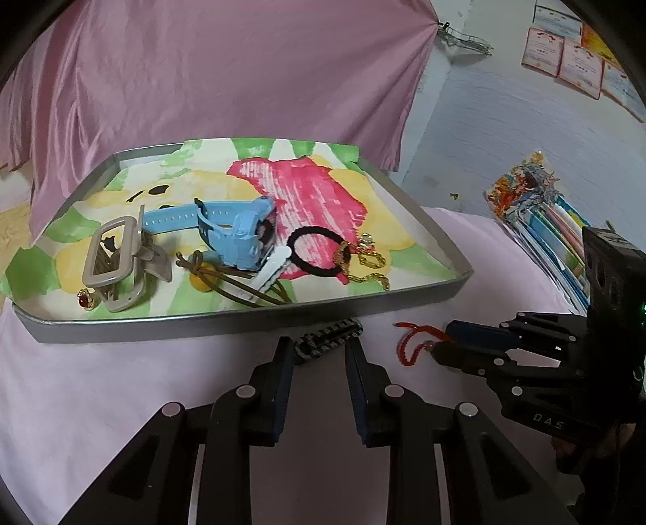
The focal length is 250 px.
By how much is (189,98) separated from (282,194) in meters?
0.716

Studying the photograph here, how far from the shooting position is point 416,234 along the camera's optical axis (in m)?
0.248

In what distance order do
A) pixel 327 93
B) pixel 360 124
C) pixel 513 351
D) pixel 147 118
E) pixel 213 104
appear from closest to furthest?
pixel 513 351
pixel 147 118
pixel 213 104
pixel 327 93
pixel 360 124

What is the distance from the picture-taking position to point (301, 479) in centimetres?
9.0

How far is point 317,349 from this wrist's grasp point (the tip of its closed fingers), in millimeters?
6

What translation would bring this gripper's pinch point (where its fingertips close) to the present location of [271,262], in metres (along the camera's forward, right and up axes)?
(0.035, -0.032, 0.048)

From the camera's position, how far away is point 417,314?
0.183 m

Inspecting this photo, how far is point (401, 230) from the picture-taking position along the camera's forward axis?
0.258m

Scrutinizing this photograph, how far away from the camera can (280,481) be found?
3.44 inches

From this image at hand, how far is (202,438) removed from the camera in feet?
0.199

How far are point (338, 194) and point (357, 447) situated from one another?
25.6 centimetres

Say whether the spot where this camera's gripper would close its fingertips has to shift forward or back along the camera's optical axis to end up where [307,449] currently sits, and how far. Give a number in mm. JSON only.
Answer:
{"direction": "back", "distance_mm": 29}

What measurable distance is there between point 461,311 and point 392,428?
176mm

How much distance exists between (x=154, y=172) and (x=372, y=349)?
0.964 feet

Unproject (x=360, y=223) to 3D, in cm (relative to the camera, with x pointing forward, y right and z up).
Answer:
(24.9, 4.3, 5.9)

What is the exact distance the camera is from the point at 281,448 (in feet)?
0.327

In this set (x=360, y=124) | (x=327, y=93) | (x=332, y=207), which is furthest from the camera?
(x=360, y=124)

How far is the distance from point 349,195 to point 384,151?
973 millimetres

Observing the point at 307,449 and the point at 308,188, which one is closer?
the point at 307,449

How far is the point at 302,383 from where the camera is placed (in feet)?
0.415

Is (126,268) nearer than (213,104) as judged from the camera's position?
Yes

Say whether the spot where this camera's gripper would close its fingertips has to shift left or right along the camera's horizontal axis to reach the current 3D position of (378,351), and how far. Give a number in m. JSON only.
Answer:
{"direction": "right", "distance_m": 0.039}

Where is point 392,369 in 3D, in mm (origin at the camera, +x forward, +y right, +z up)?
(146, 47, -56)

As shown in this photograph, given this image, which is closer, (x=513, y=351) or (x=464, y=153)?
(x=513, y=351)

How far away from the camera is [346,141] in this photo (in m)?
0.921

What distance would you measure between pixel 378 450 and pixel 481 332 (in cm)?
11.2

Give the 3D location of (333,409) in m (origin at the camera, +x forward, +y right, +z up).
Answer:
(0.120, 0.007, -0.068)
